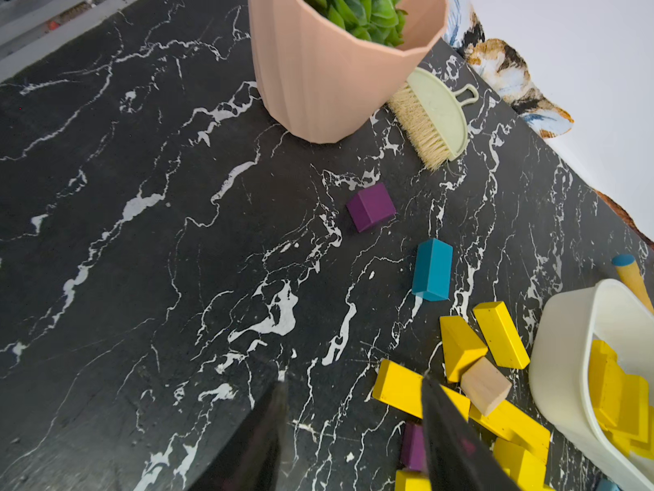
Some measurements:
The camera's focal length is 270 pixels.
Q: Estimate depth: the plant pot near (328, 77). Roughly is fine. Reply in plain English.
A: The plant pot appears at a camera distance of 0.18 meters.
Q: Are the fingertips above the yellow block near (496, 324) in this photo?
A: No.
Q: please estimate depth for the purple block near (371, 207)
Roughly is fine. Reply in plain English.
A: From where the picture was taken, the purple block near (371, 207) is about 0.24 meters away.
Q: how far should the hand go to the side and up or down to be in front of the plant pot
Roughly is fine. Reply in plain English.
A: For the TCP to aim directly at the plant pot, the required in-plane correction is 0.02 meters left and 0.09 meters up.
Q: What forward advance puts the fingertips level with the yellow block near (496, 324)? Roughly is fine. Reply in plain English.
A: The forward distance from the fingertips along the approach axis to the yellow block near (496, 324) is 0.14 meters.
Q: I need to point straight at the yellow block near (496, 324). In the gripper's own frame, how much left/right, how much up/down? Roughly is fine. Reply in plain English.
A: In gripper coordinates, pointing the fingers straight at the yellow block near (496, 324) calls for a shift of 0.14 meters right and 0.11 meters down.
